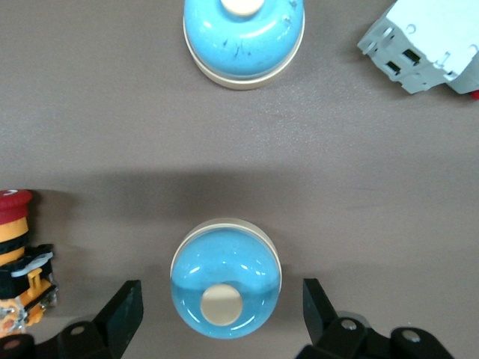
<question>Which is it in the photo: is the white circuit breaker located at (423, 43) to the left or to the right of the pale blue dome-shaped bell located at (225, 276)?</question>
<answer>right</answer>
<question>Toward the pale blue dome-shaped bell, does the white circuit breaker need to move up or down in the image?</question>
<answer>down</answer>
